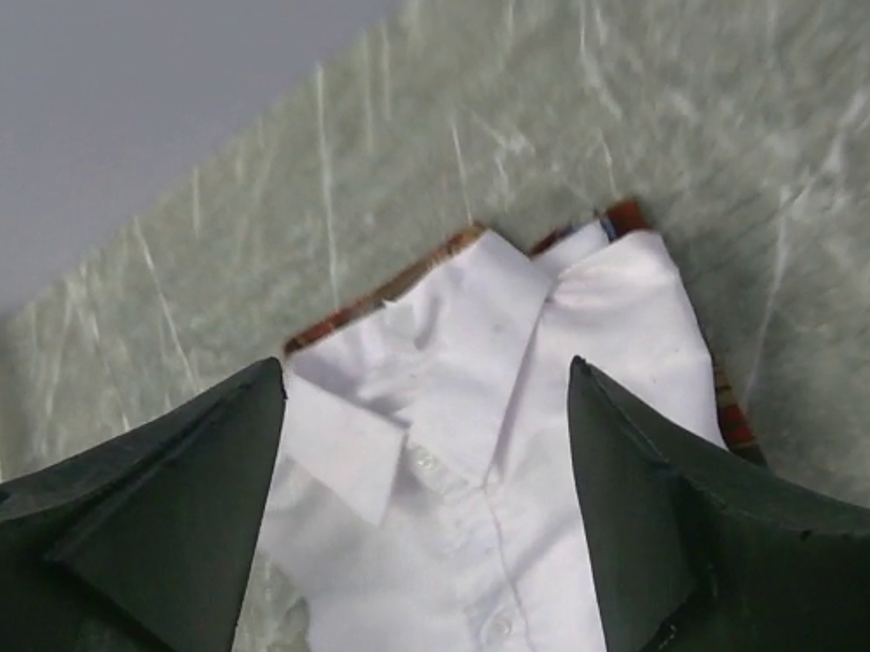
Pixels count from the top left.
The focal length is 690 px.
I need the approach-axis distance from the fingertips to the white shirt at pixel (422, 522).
roughly 5.3 centimetres

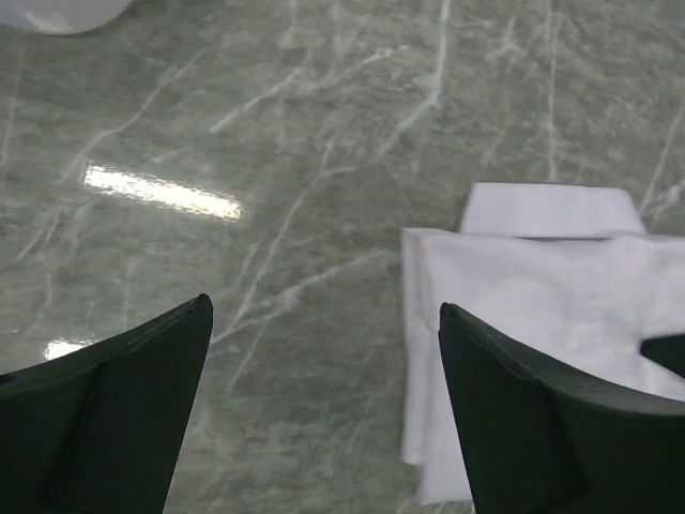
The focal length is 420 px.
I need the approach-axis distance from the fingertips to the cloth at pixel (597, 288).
roughly 11.9 centimetres

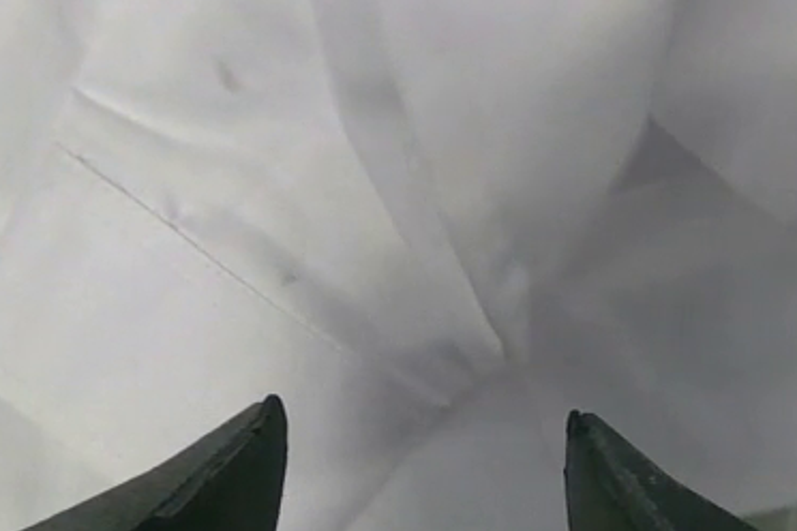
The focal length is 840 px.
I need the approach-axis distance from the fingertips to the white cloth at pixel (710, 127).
roughly 7.0 centimetres

